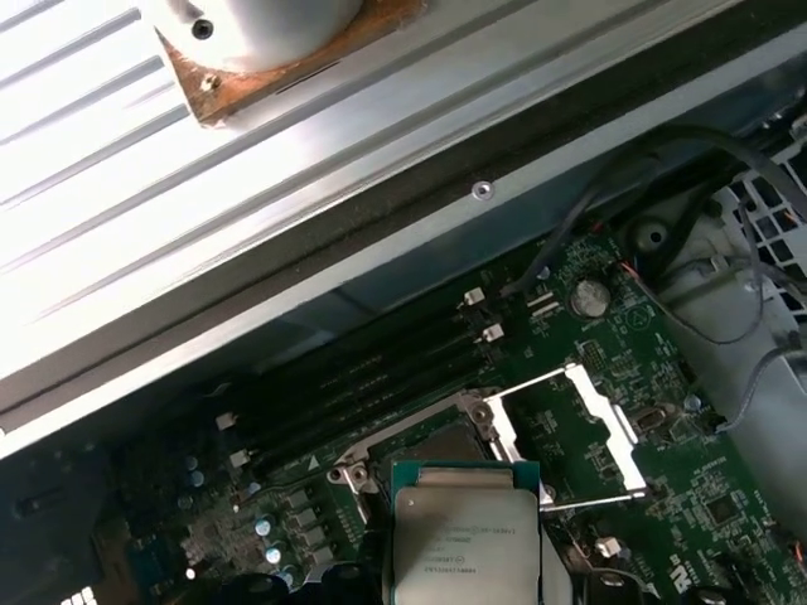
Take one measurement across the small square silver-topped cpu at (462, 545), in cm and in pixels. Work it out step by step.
True size ≈ 4.0 cm
Endpoints: (394, 545), (540, 545)
Apparent size = 540 - 394 = 146 px
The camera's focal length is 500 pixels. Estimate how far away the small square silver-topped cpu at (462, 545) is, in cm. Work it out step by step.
Distance from the camera = focal length * true size / apparent size = 500 * 4.0 / 146 = 13.7 cm
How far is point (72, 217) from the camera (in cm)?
27.7
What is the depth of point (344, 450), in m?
0.257
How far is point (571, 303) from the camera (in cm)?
25.7
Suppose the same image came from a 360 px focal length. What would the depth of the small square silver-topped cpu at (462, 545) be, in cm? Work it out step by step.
Distance from the camera = focal length * true size / apparent size = 360 * 4.0 / 146 = 9.9 cm
